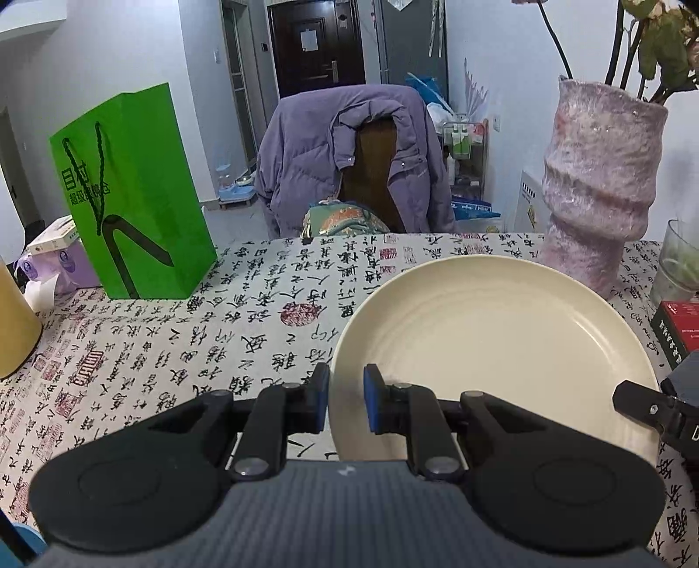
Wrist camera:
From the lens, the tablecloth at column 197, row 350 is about 32.8 centimetres away.
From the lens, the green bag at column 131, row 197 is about 31.8 centimetres away.
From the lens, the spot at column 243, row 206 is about 259.3 centimetres away.
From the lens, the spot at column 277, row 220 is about 105.4 centimetres away.
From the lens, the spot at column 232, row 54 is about 269.0 centimetres away.
